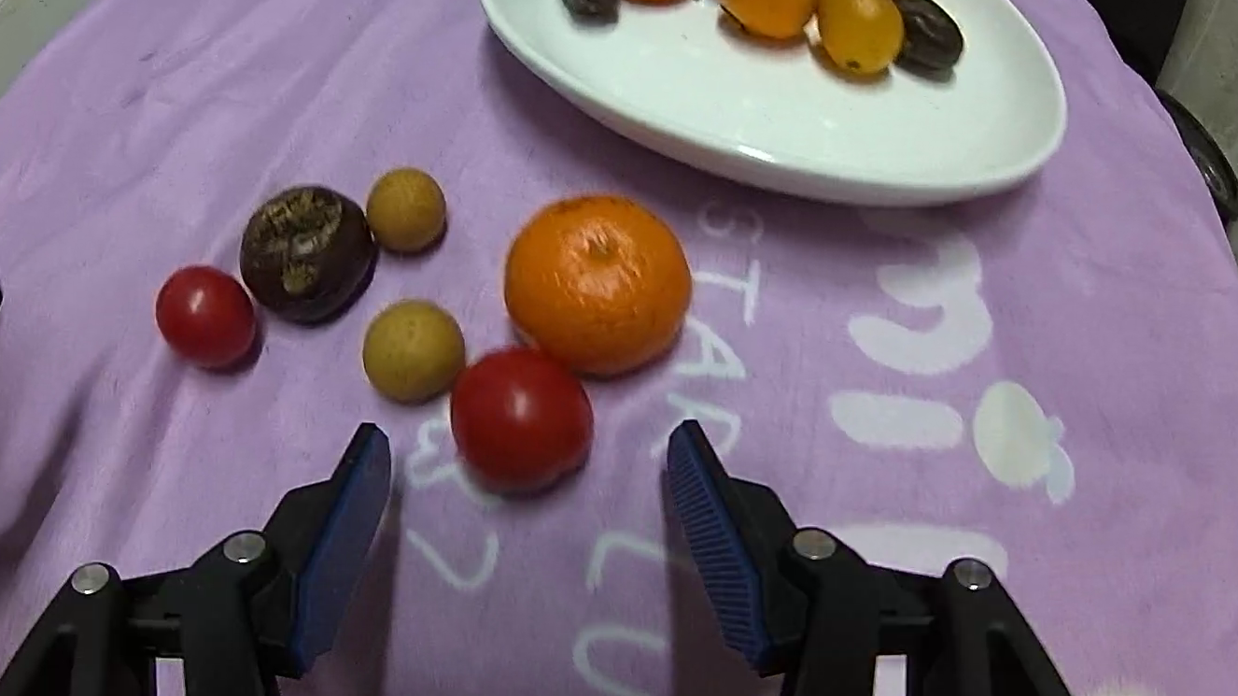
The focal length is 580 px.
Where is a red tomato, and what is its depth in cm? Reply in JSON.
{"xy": [522, 418], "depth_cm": 11.6}
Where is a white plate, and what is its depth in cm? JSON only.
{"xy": [751, 114], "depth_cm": 18.5}
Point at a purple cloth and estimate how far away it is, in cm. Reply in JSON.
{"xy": [891, 413], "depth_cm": 12.8}
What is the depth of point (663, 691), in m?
0.101
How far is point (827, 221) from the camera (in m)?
0.163
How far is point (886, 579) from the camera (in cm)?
6.9
